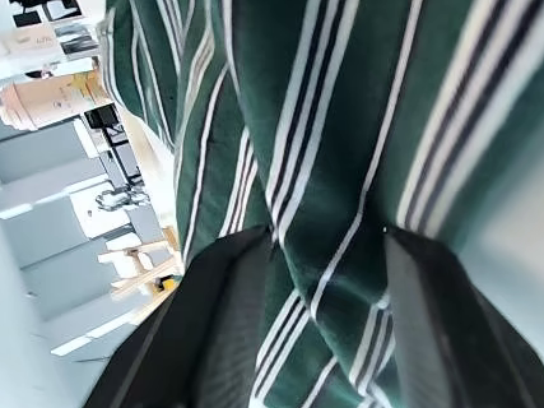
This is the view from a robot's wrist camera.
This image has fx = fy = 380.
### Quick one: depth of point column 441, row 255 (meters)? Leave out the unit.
0.075

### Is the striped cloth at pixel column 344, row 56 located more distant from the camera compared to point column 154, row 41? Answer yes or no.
No.

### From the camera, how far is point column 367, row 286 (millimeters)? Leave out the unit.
98

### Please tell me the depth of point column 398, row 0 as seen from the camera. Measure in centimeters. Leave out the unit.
6.7

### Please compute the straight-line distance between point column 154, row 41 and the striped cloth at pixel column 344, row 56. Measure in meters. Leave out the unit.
0.132

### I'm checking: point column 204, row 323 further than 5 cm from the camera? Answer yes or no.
Yes.

